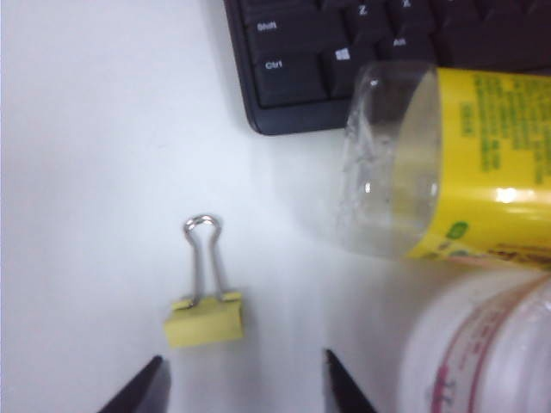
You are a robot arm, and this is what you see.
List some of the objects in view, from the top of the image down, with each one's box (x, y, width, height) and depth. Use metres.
- black keyboard: [225, 0, 326, 135]; 0.159 m
- clear plastic bottle: [337, 62, 214, 207]; 0.104 m
- yellow binder clip: [164, 215, 80, 133]; 0.133 m
- white plastic bottle: [396, 272, 155, 141]; 0.104 m

